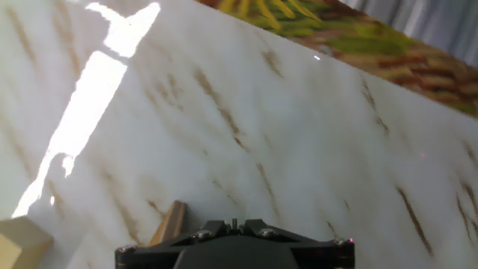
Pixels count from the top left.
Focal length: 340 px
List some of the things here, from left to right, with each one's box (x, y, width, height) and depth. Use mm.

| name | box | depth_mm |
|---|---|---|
| beige wooden block | [0, 217, 52, 52] | 436 |
| brown wooden block | [149, 200, 38, 47] | 361 |

